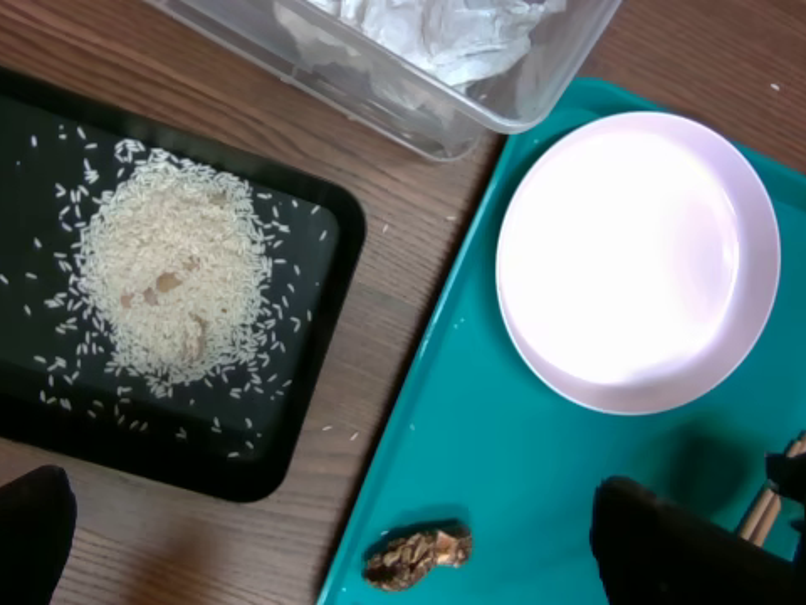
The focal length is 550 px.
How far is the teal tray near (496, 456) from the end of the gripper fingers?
The straight-line distance between the gripper tips and the teal tray near (496, 456) is 29 cm.
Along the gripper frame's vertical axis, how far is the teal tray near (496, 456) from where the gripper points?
The up/down move of the end effector in its own frame that lines it up with the teal tray near (496, 456) is 17 cm down.
